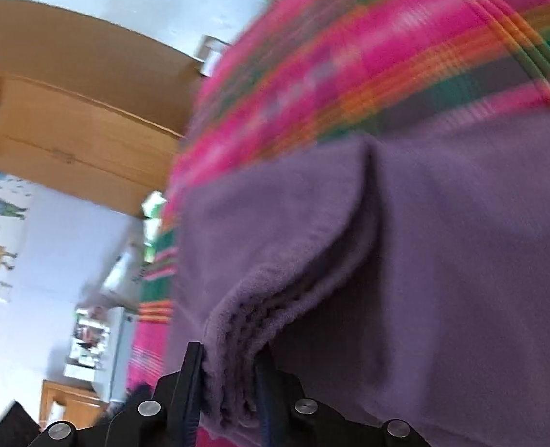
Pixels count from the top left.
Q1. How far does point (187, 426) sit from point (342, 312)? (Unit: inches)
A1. The distance of point (342, 312) from point (187, 426) is about 4 inches.

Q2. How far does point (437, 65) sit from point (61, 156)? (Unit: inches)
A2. The distance of point (61, 156) from point (437, 65) is about 59 inches.

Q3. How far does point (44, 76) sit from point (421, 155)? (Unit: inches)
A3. The distance of point (421, 155) from point (44, 76) is about 49 inches.

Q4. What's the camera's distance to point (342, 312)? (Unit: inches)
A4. Relative to the camera, point (342, 312) sits at a depth of 6 inches.

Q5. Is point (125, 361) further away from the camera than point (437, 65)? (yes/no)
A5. Yes

